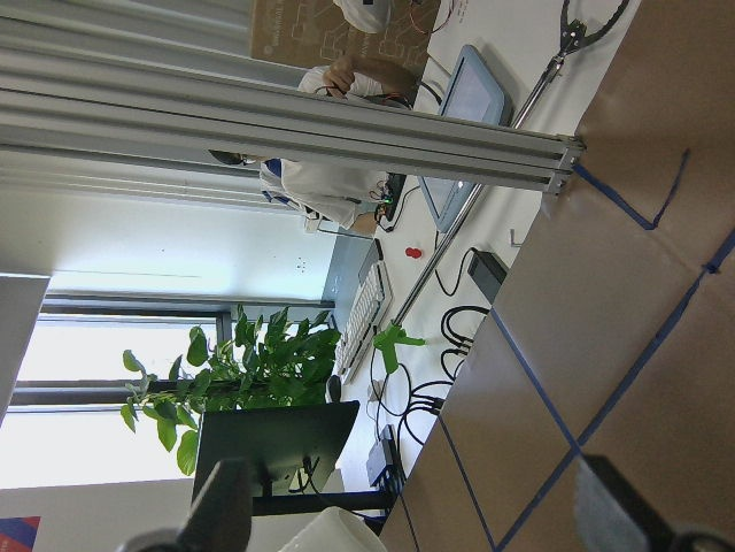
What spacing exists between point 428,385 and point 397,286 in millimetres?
335

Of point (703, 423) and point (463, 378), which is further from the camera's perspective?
point (463, 378)

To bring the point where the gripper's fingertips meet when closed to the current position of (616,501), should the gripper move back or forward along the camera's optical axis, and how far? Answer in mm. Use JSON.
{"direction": "back", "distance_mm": 40}

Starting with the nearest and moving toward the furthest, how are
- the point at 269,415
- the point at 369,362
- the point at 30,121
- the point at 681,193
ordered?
the point at 30,121 → the point at 681,193 → the point at 269,415 → the point at 369,362

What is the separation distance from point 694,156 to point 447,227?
55.3 cm

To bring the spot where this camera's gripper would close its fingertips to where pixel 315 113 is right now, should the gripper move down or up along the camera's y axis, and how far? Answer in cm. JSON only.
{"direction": "up", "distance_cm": 21.2}

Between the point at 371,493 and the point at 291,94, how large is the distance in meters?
1.001

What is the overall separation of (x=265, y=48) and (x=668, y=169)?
262.8 cm

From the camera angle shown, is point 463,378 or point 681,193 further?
point 463,378

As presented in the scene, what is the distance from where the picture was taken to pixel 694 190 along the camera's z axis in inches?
18.79

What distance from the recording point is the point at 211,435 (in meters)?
1.047

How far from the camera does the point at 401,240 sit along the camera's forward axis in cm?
129.2

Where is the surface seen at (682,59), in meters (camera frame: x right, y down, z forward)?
(0.291, -0.201, 0.494)

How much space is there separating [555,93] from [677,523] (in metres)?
0.574

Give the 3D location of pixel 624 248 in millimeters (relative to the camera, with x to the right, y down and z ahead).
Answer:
(262, -28, 551)

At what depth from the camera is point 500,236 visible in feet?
2.914

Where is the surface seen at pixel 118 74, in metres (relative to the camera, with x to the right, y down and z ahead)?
(-0.212, -0.170, 0.450)

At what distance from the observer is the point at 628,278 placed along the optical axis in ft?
1.779

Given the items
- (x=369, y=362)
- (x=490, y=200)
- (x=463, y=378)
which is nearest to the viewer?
(x=463, y=378)

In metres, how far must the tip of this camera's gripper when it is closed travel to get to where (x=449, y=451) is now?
0.756

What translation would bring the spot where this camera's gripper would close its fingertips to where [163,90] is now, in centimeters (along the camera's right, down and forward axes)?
(-19.1, -21.9, 30.4)

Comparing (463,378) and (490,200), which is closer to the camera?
(463,378)

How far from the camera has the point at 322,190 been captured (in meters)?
1.703

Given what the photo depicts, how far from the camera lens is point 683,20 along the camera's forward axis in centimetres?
49.5

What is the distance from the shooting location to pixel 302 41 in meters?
2.778

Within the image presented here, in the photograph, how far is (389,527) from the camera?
42.85 inches

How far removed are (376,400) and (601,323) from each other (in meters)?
0.886
